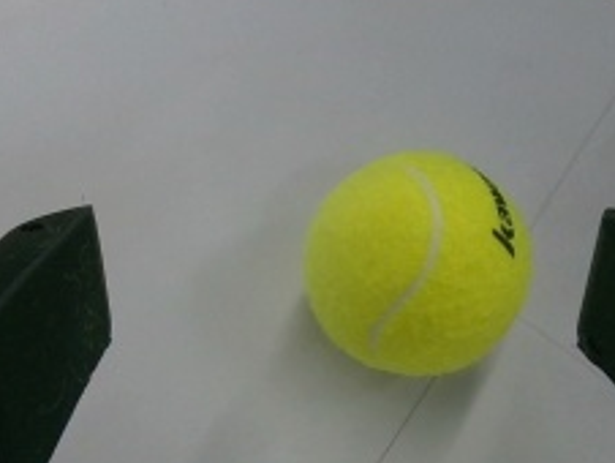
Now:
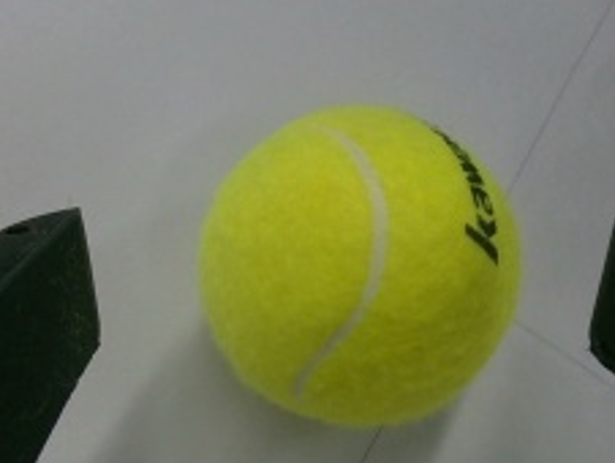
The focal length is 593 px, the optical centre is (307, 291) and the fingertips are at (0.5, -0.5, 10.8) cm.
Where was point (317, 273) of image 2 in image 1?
[394, 253]
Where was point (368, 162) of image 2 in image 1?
[430, 185]
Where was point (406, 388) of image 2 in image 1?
[449, 336]
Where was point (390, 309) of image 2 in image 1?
[441, 278]
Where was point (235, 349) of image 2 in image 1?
[331, 309]
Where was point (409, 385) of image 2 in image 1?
[451, 334]
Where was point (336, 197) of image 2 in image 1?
[408, 205]
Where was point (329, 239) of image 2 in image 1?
[403, 231]
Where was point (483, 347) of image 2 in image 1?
[503, 314]
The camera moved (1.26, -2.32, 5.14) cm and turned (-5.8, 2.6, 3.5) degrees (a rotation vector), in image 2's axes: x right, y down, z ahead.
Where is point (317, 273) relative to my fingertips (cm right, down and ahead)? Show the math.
Match in image 1: (394, 253)
Lens distortion: small
With the camera's turn undone = (394, 253) rotated by (5.8, -2.6, -3.5) degrees = (363, 188)
Disparity in y = 188 - 273 = -85 px
Pixels from centre = 188 - 291 = -103 px
Depth = (focal length * move down - pixels from centre * move ahead) / disparity = (593 * (-2.32) - (-103) * 5.14) / (-85) = (-1375.76 - (-529.42)) / (-85) = -846.34 / (-85) = 10.0 cm
Right of the camera = (x - centre x) * depth / focal length = (317 - 307) * 10.0 / 593 = 0.2 cm
Down from the camera = (y - centre y) * depth / focal length = (273 - 291) * 10.0 / 593 = -0.3 cm
From the fingertips = (right, down, depth) - fingertips = (0.2, -0.3, 10.0) - (0.5, -0.5, 10.8) = (-0.3, 0.2, -0.8) cm
Between the fingers? yes
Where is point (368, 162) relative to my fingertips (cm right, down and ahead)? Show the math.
Match in image 1: (430, 185)
Lens distortion: small
With the camera's turn undone = (430, 185) rotated by (5.8, -2.6, -3.5) degrees = (396, 116)
Disparity in y = 116 - 162 = -46 px
Pixels from centre = 116 - 291 = -175 px
Depth = (focal length * move down - pixels from centre * move ahead) / disparity = (593 * (-2.32) - (-175) * 5.14) / (-46) = (-1375.76 - (-899.5)) / (-46) = -476.26 / (-46) = 10.4 cm
Right of the camera = (x - centre x) * depth / focal length = (368 - 307) * 10.4 / 593 = 1.1 cm
Down from the camera = (y - centre y) * depth / focal length = (162 - 291) * 10.4 / 593 = -2.3 cm
From the fingertips = (right, down, depth) - fingertips = (1.1, -2.3, 10.4) - (0.5, -0.5, 10.8) = (0.6, -1.8, -0.4) cm
Between the fingers? no
